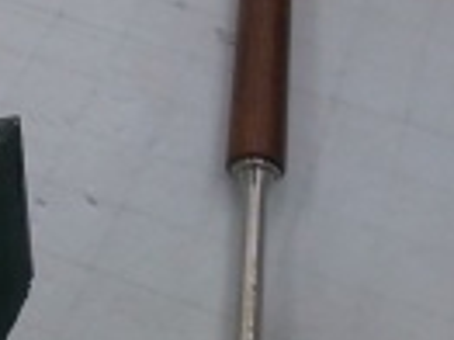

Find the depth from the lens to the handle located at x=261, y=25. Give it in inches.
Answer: Around 9.3 inches.
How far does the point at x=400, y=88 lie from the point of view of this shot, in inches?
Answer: Around 9.7 inches.
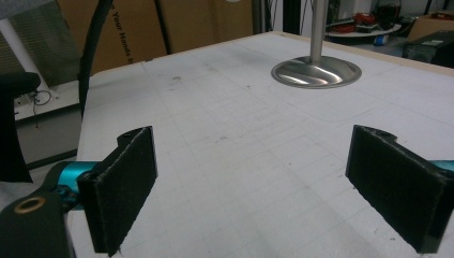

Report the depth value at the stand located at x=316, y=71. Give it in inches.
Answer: Around 15.0 inches.
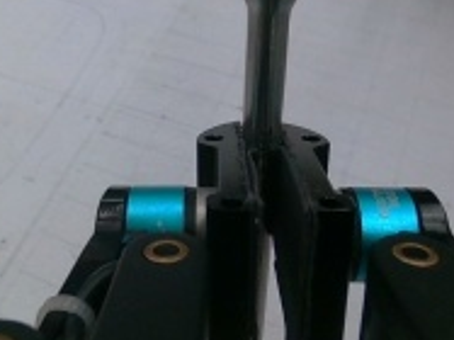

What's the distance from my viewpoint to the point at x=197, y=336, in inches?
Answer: Around 2.2 inches.
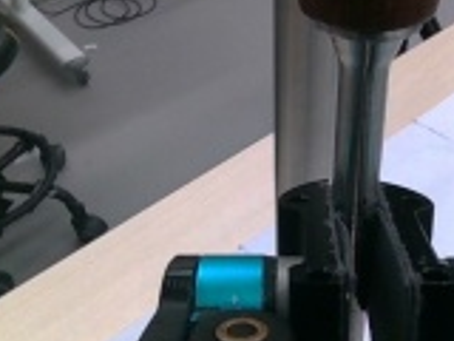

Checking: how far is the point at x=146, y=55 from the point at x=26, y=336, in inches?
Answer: Around 61.4 inches.
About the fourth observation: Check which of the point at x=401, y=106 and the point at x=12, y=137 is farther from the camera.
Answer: The point at x=12, y=137.
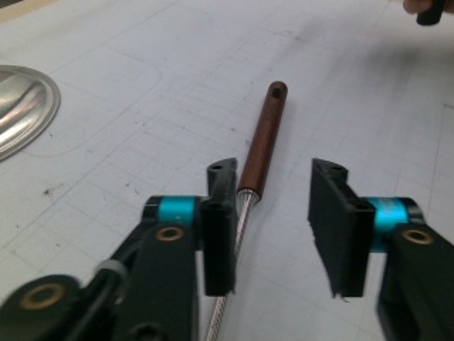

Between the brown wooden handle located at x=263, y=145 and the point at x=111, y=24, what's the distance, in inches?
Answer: Around 10.9 inches.
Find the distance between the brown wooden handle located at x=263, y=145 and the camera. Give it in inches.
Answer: Around 8.8 inches.
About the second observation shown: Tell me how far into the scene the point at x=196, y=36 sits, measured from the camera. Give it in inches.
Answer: Around 58.8 inches.
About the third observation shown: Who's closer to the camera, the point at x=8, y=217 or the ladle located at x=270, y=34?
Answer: The ladle located at x=270, y=34.
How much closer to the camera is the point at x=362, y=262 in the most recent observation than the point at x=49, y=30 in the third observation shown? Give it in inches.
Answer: 9.3 inches.
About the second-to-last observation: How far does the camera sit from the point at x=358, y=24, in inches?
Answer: Around 3.5 inches.
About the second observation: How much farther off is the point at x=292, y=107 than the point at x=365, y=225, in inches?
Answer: Around 5.9 inches.
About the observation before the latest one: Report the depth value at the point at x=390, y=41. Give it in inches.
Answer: Around 3.5 inches.
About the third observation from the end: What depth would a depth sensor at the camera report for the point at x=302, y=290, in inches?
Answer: Around 3.2 inches.
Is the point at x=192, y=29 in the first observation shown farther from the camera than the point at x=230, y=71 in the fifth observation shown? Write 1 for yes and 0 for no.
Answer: 0
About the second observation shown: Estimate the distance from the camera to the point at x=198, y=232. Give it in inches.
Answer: Around 6.7 inches.
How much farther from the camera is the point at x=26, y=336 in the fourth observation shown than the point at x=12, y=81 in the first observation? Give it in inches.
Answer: 5.9 inches.
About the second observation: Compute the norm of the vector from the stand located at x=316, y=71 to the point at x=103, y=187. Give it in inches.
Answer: Around 15.1 inches.
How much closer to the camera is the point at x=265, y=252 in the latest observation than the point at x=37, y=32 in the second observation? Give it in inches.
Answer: 73.5 inches.
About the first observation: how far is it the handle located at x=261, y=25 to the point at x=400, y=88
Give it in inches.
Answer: Around 2.0 inches.
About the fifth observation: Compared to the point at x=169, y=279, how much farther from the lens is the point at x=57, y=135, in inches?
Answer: Around 7.5 inches.
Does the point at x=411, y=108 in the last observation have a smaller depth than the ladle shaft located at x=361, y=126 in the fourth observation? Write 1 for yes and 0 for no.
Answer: 0
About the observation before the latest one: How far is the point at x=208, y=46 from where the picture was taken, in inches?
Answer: Around 74.9 inches.
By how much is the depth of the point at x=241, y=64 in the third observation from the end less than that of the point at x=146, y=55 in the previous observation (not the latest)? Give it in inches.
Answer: 62.4 inches.
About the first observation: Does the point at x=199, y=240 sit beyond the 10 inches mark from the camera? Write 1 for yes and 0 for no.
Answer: 0
